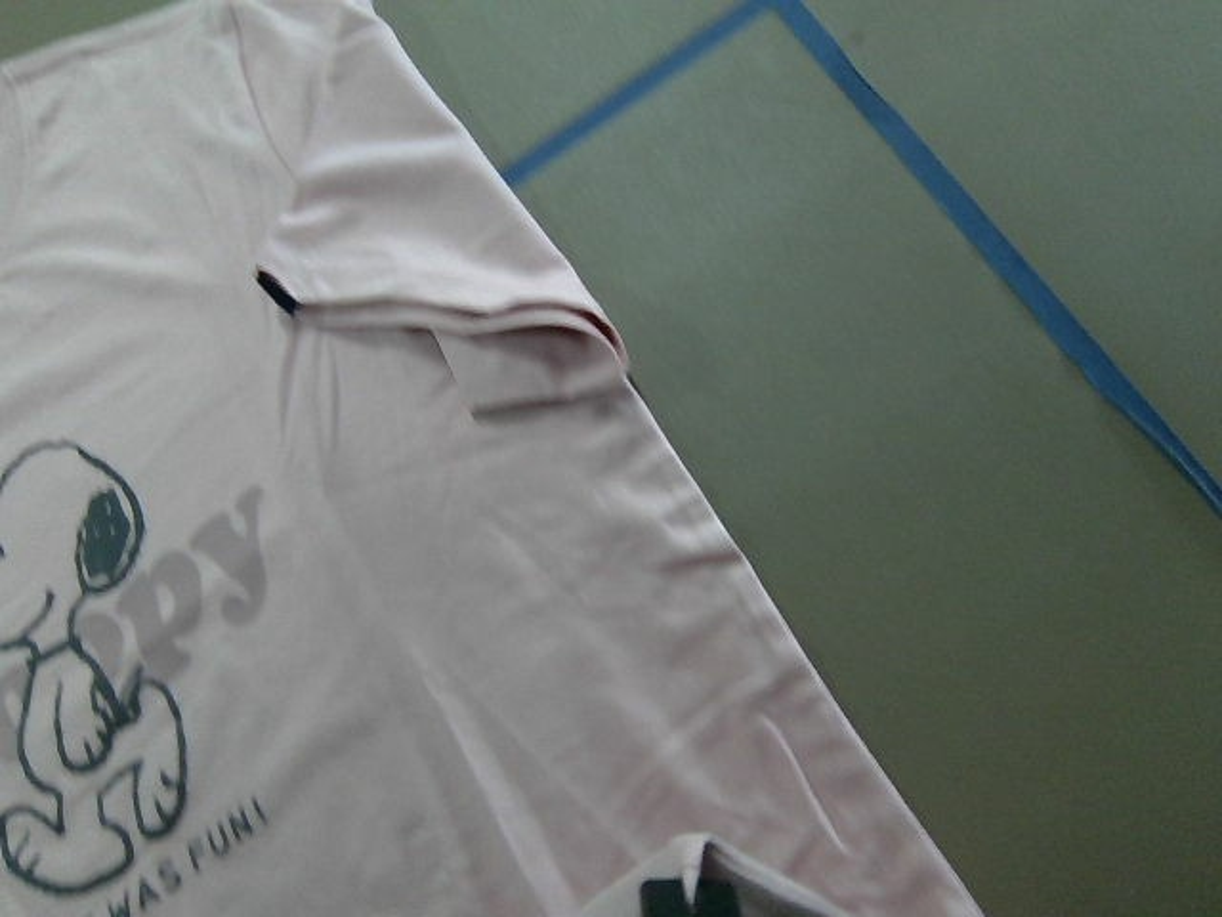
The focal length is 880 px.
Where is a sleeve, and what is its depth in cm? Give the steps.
Pixel: (401, 234)
Edge pixels: (281, 305), (480, 153)
Span in the image = √((480 - 281)² + (305 - 153)²) = 250 px
True span ≈ 10.1 cm
Depth = focal length · true span / span in the image = 880 · 10.1 / 250 = 35.6 cm
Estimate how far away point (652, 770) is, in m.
0.281
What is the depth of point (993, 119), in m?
0.313
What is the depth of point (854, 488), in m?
0.292
